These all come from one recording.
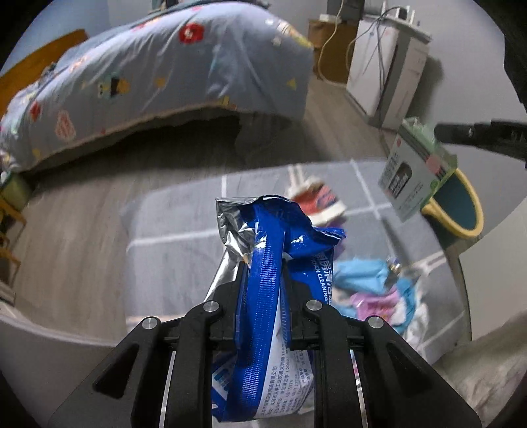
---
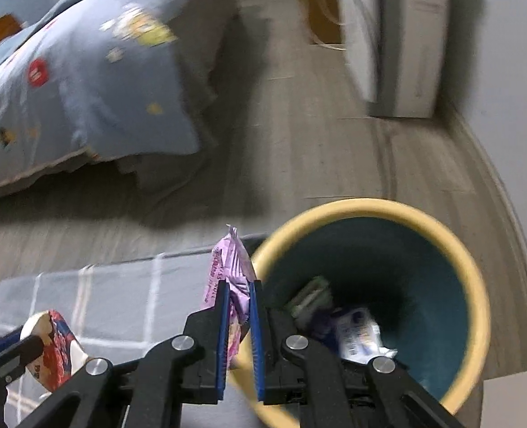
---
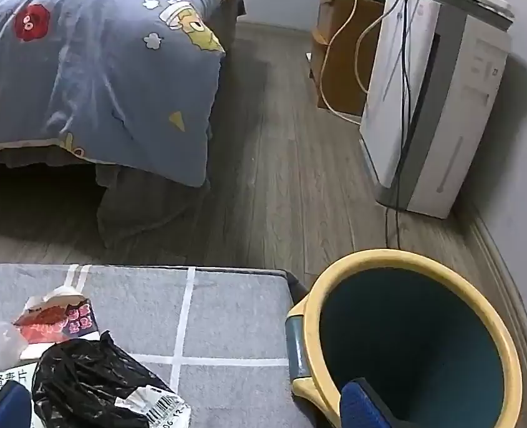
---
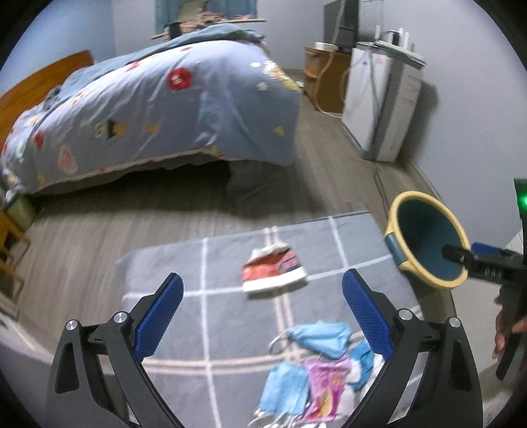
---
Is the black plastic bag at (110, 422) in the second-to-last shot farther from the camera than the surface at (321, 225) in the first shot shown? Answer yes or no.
no
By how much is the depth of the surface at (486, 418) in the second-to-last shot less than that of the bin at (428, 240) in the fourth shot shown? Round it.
0.13 m
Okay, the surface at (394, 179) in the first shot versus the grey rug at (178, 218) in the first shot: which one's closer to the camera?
the surface at (394, 179) in the first shot
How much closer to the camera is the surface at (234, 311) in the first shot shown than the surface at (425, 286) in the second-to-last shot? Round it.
0.36 m
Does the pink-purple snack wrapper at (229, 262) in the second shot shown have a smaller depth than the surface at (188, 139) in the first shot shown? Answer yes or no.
yes
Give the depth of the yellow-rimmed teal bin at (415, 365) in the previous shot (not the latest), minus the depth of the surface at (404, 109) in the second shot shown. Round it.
-0.26 m
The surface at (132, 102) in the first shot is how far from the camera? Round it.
approx. 0.48 m
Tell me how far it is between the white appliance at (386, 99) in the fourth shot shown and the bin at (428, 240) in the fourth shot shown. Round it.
approx. 0.65 m
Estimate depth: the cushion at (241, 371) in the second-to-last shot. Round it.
approx. 0.32 m
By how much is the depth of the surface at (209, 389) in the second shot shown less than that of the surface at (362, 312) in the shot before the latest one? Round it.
0.40 m
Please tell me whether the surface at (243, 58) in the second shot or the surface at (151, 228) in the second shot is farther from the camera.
the surface at (243, 58) in the second shot
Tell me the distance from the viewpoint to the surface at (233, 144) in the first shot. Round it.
approx. 0.75 m
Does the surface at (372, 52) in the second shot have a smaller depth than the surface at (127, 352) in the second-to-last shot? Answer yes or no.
no
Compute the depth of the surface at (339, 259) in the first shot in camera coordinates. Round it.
approx. 0.27 m
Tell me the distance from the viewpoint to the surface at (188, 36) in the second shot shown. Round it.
approx. 0.70 m
